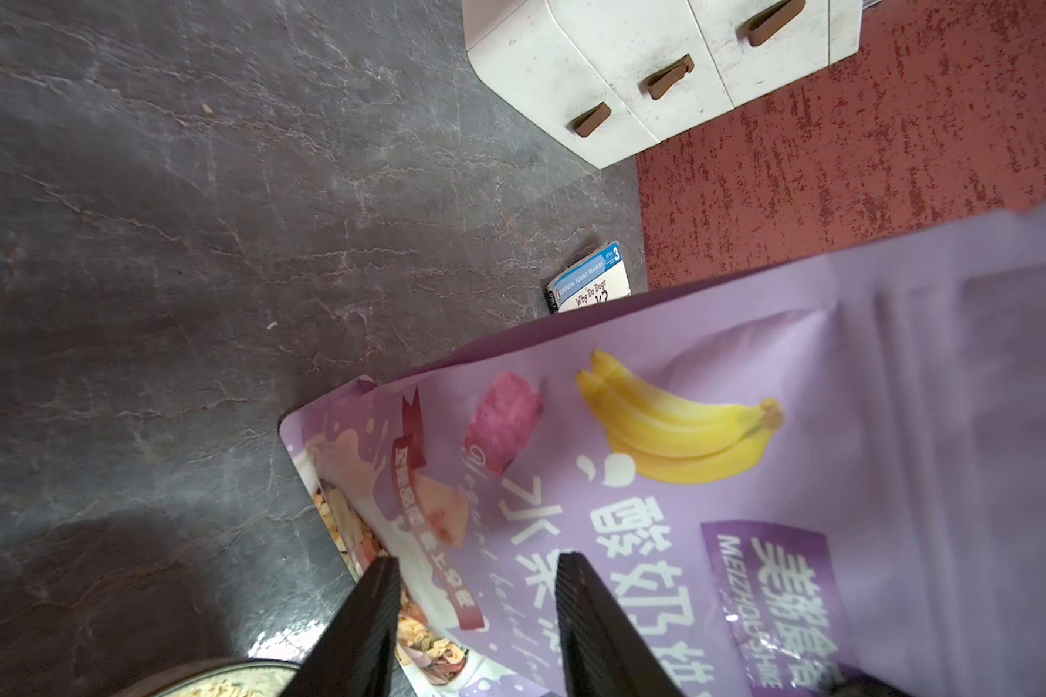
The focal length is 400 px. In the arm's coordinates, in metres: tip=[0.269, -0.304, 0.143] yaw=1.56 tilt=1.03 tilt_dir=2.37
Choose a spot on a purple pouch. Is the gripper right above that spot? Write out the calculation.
Purple pouch: pixel (712, 377)
Where the gripper would land: (258, 510)
Offset right in the image ~ 0.019 m
Offset up in the image ~ 0.042 m
Image right, in the arm's axes = (cos(yaw), sin(yaw)) = (cos(1.56), sin(1.56)) = (0.011, 1.000)
Image up, in the arm's axes = (-sin(yaw), cos(yaw)) = (-1.000, 0.011)
Move = offset right * image right + offset up * image up = 0.019 * (0.011, 1.000) + 0.042 * (-1.000, 0.011) = (-0.042, 0.019) m
Target = tip + move = (0.269, -0.304) + (-0.042, 0.019) = (0.227, -0.285) m
Length of the move = sqrt((-0.042)**2 + 0.019**2) = 0.046 m
Lined up (within 0.02 m)? 0.046 >= 0.02, so no
